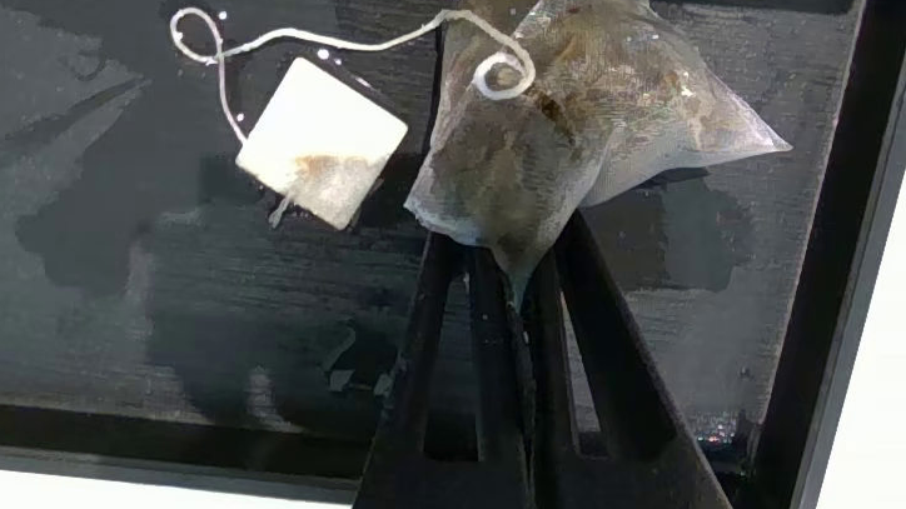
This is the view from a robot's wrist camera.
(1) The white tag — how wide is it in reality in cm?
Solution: 2.1
